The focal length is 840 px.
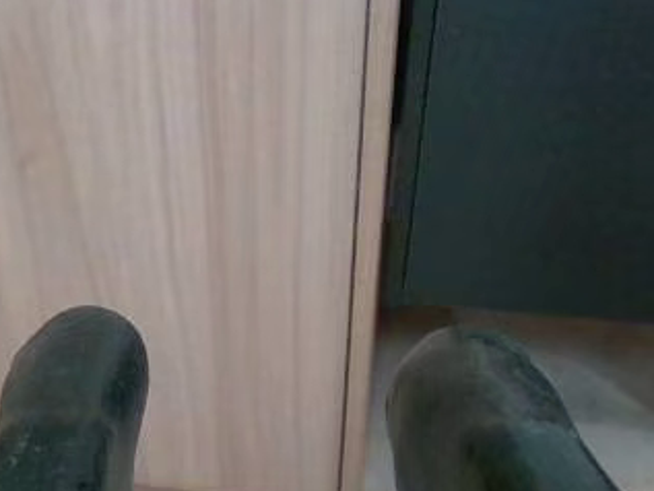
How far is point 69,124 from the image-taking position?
59.0 cm

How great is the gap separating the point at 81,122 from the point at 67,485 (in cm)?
55.8

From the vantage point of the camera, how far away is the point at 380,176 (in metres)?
0.588

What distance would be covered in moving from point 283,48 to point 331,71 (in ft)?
0.109

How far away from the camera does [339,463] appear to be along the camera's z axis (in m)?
0.740

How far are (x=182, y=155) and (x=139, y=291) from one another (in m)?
0.130

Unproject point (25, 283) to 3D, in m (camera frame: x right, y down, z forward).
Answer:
(-0.250, 0.030, 0.671)

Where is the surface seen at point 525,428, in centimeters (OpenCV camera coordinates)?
(1.8, 1.7, 7.8)

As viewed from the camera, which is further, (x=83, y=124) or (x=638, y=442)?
(x=638, y=442)

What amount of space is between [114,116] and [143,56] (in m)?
0.050

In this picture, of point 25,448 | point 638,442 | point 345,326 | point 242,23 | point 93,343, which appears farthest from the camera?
point 638,442

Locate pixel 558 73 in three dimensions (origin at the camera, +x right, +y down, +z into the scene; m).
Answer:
(0.177, -0.133, 0.708)

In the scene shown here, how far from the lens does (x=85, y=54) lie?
562 millimetres

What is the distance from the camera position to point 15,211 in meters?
0.634

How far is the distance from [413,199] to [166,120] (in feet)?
0.897

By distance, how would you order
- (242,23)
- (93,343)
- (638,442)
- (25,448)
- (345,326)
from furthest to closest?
1. (638,442)
2. (345,326)
3. (242,23)
4. (93,343)
5. (25,448)

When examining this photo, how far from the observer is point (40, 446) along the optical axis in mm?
68

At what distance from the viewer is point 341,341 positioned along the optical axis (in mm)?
666

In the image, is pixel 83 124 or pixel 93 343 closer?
pixel 93 343

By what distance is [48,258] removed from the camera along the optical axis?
0.654 metres

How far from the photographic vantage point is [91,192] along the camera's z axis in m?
0.618

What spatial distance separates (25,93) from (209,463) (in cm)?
37.1
